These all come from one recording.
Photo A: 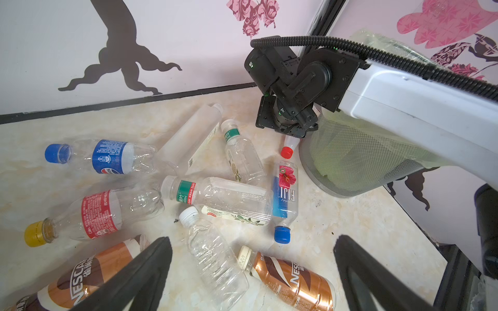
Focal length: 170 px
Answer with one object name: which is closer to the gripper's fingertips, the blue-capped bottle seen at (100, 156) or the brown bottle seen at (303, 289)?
The brown bottle.
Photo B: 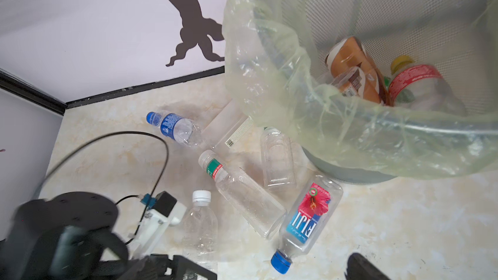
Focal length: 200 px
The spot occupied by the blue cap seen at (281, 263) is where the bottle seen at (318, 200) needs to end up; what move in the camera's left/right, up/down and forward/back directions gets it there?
Left 2.4 inches / down 3.8 inches / forward 0.0 inches.
